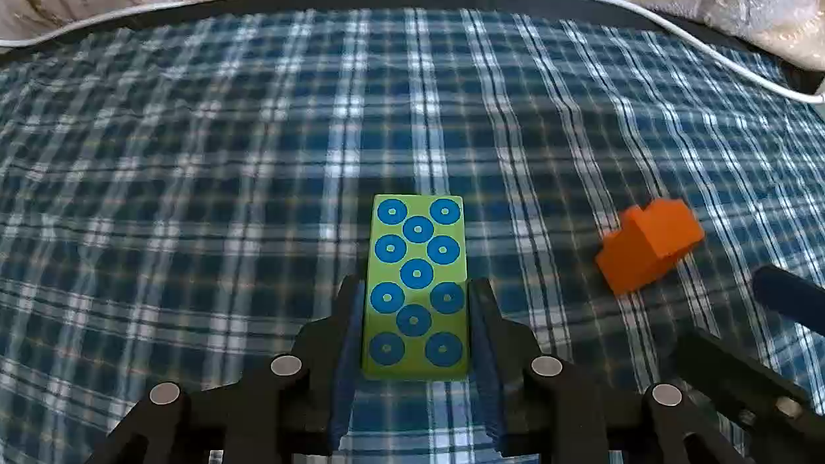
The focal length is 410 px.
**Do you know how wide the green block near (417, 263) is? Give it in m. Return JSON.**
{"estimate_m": 0.029}

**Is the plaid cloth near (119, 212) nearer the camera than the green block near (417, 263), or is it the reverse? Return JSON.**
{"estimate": "green block"}

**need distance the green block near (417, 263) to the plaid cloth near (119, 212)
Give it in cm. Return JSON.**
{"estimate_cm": 14.1}

